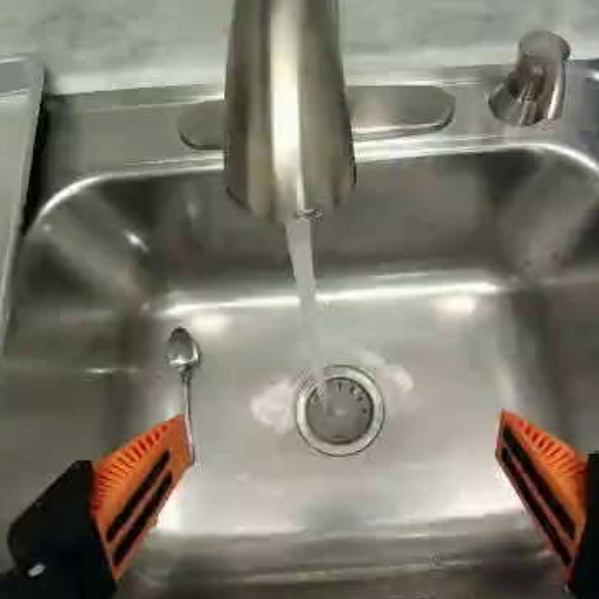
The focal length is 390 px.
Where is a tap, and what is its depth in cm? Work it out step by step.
Position in the image: (287, 134)
Edge pixels: (228, 70), (342, 70)
Size in pixels = 342 − 228 = 114 px
True size ≈ 4.0 cm
Distance = focal length × true size / size in pixels = 390 × 4.0 / 114 = 13.7 cm
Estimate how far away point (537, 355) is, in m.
0.466
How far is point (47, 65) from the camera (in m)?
0.370
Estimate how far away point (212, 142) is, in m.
0.360
